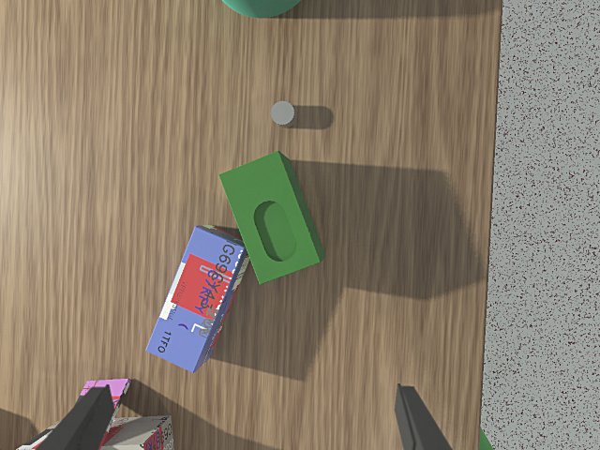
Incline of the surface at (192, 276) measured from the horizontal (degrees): 0
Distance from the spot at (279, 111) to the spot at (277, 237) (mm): 110
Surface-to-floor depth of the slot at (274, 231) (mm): 3
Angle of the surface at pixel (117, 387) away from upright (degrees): 31
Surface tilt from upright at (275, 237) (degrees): 90
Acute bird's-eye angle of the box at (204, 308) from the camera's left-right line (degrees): 67
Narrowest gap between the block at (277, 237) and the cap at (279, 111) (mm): 27
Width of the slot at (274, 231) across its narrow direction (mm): 24
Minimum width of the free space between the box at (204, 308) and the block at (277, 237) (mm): 5
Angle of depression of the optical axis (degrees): 83
